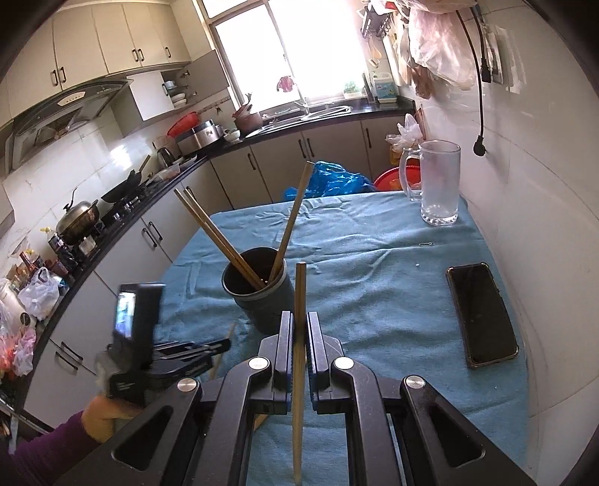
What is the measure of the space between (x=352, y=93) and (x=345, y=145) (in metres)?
0.649

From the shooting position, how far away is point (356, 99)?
1.436 m

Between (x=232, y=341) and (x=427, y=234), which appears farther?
(x=427, y=234)

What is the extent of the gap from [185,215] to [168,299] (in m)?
1.027

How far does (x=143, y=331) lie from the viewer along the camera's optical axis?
0.554 ft

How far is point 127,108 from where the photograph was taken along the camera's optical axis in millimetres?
1051

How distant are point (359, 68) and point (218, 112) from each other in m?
1.285

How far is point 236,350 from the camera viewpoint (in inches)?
12.13

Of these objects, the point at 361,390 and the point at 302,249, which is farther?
the point at 302,249

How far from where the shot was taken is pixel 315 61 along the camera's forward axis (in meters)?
1.341

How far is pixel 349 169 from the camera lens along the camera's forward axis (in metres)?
1.359

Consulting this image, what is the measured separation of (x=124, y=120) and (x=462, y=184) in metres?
2.082

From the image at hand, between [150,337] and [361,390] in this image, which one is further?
[150,337]

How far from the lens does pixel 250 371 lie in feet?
0.244

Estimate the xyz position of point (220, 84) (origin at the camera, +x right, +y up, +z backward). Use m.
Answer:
(-0.657, 1.534, -1.521)

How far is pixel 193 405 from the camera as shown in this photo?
57 millimetres

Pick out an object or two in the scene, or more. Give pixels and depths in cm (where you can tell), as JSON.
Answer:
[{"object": "black phone", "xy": [482, 313], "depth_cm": 22.3}, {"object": "dark utensil holder", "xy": [262, 295], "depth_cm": 25.2}, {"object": "blue towel", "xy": [374, 269], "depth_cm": 34.7}, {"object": "glass mug", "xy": [438, 184]}]

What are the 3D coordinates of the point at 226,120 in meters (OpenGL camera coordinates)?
(-0.626, 1.253, -1.752)
